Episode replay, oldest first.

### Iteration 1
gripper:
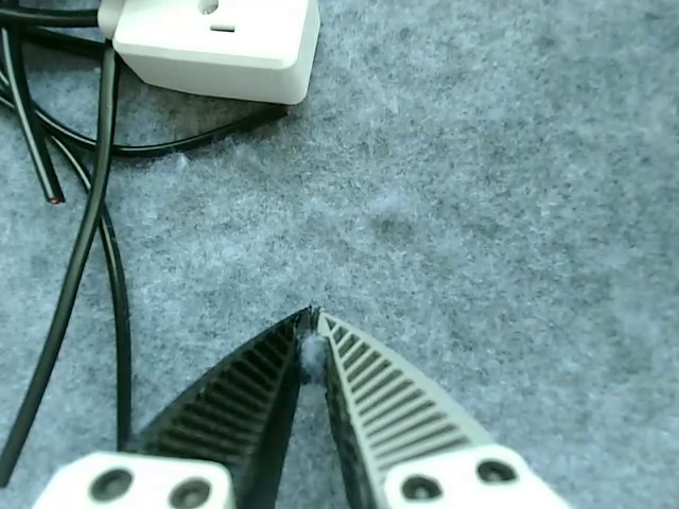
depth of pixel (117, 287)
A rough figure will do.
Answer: Approximately 0.15 m

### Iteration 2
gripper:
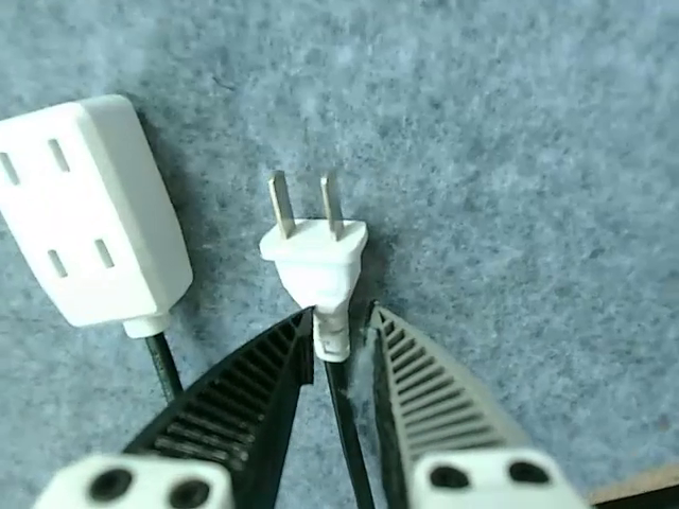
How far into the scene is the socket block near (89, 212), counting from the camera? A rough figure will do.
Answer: Approximately 0.10 m

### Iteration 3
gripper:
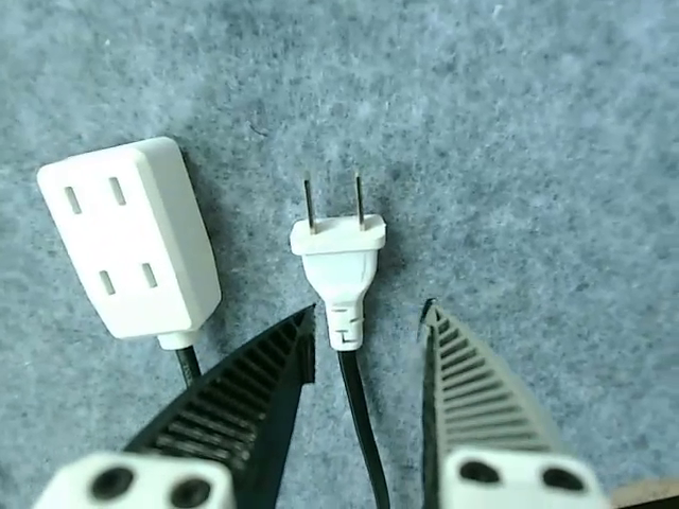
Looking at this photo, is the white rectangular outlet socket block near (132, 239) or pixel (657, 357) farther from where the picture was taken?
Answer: Pixel (657, 357)
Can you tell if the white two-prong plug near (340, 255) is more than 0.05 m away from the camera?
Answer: Yes
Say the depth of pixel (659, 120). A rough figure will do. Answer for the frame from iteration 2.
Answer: Approximately 0.10 m
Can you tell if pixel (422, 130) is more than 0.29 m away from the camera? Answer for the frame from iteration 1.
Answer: No
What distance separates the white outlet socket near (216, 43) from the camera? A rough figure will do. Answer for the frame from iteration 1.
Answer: Approximately 0.13 m
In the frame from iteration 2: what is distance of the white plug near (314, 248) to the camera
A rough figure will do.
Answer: Approximately 0.11 m
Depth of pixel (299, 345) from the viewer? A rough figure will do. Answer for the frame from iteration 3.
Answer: Approximately 0.12 m
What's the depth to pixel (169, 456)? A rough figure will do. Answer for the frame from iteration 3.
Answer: Approximately 0.08 m
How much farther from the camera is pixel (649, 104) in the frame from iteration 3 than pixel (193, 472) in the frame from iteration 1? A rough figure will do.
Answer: 0.04 m
